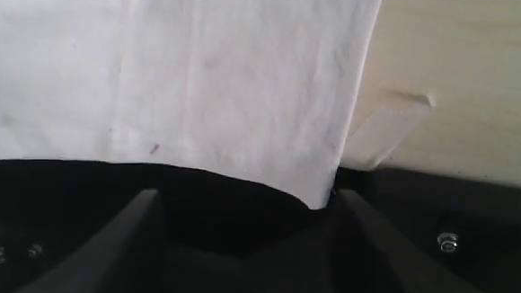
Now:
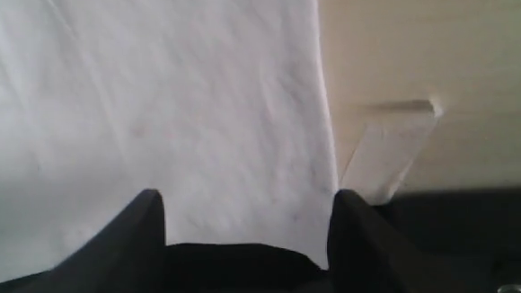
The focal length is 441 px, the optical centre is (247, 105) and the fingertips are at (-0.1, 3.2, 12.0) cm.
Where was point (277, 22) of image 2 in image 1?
[349, 10]
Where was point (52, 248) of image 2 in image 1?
[95, 141]
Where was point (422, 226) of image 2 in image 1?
[395, 187]
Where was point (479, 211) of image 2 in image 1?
[437, 186]
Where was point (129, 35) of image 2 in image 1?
out of view
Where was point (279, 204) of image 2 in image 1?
[292, 152]
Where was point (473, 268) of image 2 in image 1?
[424, 221]
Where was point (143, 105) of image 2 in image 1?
[222, 44]
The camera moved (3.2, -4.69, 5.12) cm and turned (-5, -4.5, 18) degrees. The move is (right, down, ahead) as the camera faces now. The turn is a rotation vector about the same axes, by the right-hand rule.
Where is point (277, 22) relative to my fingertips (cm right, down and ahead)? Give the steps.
In image 1: (349, 10)
Lens distortion: small
With the camera's turn undone = (349, 10) rotated by (5, 4.5, -18) degrees = (346, -67)
Shift in y = -67 - 22 = -89 px
Pixels from centre = -67 - 105 = -172 px
Depth = (focal length * move down - pixels from centre * move ahead) / shift = (441 * (-4.69) - (-172) * 5.12) / (-89) = (-2068.29 - (-880.64)) / (-89) = -1187.65 / (-89) = 13.3 cm
Right of the camera = (x - centre x) * depth / focal length = (277 - 247) * 13.3 / 441 = 0.9 cm
Down from the camera = (y - centre y) * depth / focal length = (22 - 105) * 13.3 / 441 = -2.5 cm
From the fingertips = (right, down, depth) - fingertips = (0.9, -2.5, 13.3) - (-0.1, 3.2, 12.0) = (1.0, -5.7, 1.3) cm
Is that point where the fingertips would close? no
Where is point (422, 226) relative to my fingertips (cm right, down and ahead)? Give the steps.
In image 1: (395, 187)
Lens distortion: small
With the camera's turn undone = (395, 187) rotated by (5, 4.5, -18) degrees = (446, 94)
Shift in y = 94 - 226 = -132 px
Pixels from centre = 94 - 105 = -11 px
Depth = (focal length * move down - pixels from centre * move ahead) / shift = (441 * (-4.69) - (-11) * 5.12) / (-132) = (-2068.29 - (-56.32)) / (-132) = -2011.97 / (-132) = 15.2 cm
Right of the camera = (x - centre x) * depth / focal length = (422 - 247) * 15.2 / 441 = 6.0 cm
Down from the camera = (y - centre y) * depth / focal length = (226 - 105) * 15.2 / 441 = 4.2 cm
From the fingertips = (right, down, depth) - fingertips = (6.0, 4.2, 15.2) - (-0.1, 3.2, 12.0) = (6.1, 1.0, 3.2) cm
Is that point where the fingertips would close? no
